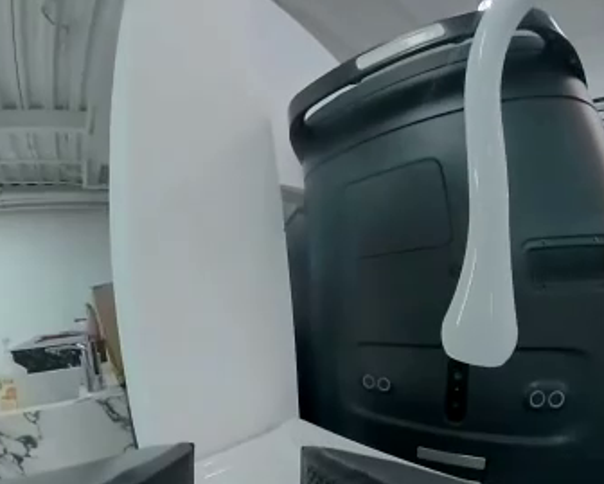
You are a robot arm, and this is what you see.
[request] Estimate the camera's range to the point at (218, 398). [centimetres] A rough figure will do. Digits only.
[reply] 31
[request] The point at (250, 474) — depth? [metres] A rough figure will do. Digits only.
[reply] 0.23
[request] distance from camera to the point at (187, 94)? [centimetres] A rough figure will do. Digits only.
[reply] 38
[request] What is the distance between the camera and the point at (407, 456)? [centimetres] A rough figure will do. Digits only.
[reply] 32
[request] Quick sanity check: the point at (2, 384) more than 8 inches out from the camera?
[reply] Yes
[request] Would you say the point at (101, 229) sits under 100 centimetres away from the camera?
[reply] No
